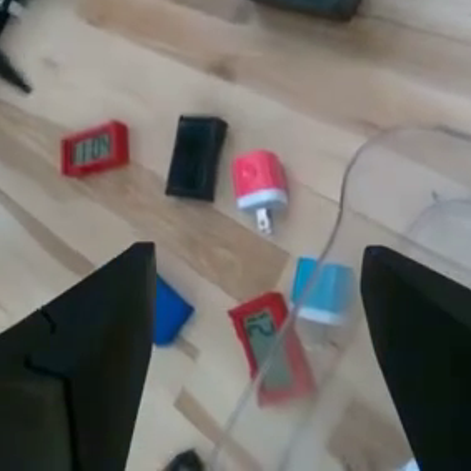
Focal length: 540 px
**The cyan-and-white cube at (330, 297) narrower than 5 cm?
A. Yes
B. No**
A.

**The location of the red rectangle at (270, 303): how do I move the cyan-and-white cube at (330, 297) there, using the camera's left/right, up/down and forward/back?
A. 3.0 cm to the right / 1.2 cm down / 3.5 cm forward
B. 3.0 cm to the left / 1.2 cm down / 3.5 cm forward**
B.

